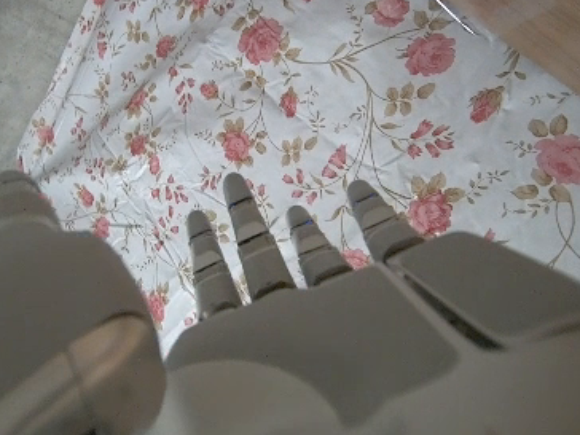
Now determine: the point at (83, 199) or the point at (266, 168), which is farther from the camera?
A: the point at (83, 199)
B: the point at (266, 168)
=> A
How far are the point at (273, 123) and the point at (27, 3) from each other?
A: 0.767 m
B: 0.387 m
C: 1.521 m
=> A
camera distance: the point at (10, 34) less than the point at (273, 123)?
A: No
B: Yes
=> A
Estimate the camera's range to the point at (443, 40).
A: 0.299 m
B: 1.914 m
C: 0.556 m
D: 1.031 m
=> C
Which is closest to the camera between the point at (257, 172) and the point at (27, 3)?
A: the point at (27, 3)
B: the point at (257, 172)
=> B
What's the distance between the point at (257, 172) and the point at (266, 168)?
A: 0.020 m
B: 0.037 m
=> A
